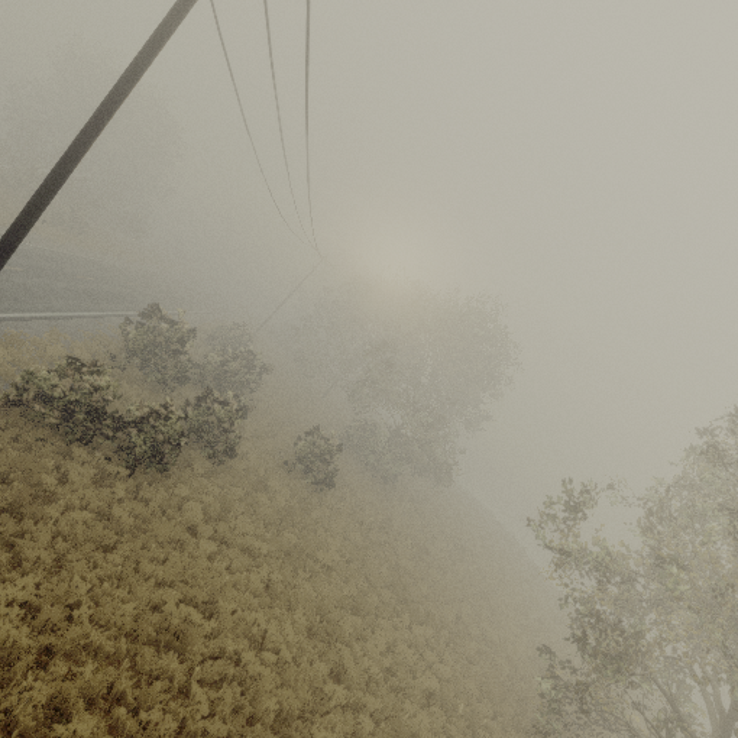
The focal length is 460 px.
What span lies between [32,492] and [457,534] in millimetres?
27704

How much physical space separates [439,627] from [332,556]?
5222mm

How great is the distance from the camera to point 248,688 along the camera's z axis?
10346 millimetres

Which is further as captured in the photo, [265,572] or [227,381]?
[227,381]

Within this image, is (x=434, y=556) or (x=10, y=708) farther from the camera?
(x=434, y=556)

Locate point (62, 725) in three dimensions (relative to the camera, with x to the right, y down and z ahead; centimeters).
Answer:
(-495, 577, 760)

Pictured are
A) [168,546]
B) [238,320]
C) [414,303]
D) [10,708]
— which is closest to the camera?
[10,708]

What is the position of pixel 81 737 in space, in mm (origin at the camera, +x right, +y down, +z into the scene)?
(-4503, 5781, 7367)

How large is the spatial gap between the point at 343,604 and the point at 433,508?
2060 cm

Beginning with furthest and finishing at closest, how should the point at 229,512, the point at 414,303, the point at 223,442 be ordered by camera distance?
the point at 414,303 > the point at 223,442 > the point at 229,512

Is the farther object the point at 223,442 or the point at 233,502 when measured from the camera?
the point at 223,442

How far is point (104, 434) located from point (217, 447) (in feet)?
13.7

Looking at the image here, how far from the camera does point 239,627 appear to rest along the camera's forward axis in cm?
1162

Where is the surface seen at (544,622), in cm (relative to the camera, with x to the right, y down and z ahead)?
(1032, 1490, 2727)

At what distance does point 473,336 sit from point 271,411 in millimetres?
14296

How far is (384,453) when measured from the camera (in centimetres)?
3161

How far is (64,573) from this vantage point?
32.1 ft

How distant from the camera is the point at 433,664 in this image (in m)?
16.3

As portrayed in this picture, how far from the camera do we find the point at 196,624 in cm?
1070
